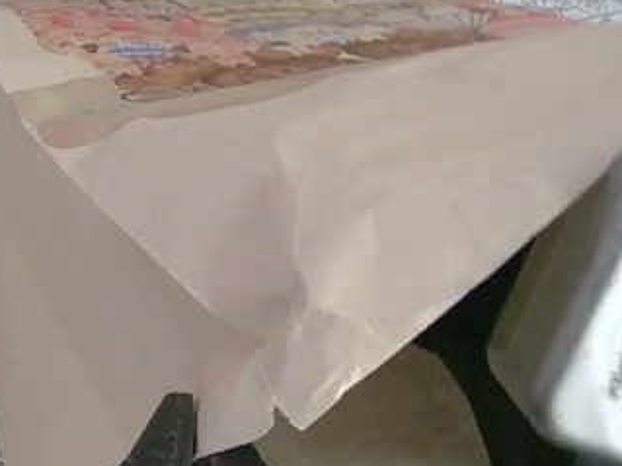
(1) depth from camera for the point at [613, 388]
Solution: Around 110 mm
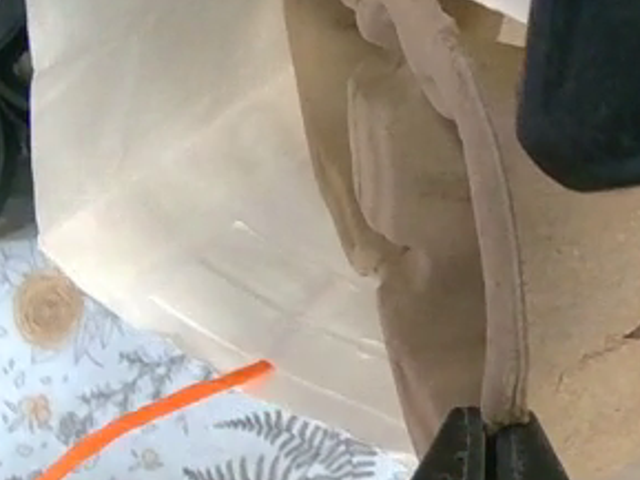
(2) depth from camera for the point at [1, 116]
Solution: Around 423 mm
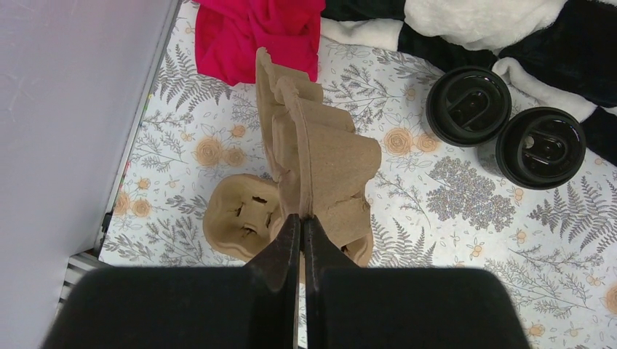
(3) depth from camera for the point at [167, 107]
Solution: Around 480 mm
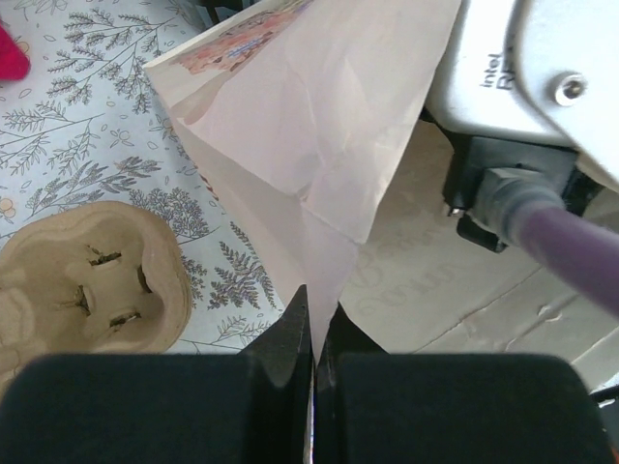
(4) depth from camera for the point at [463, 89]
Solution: Around 69 mm
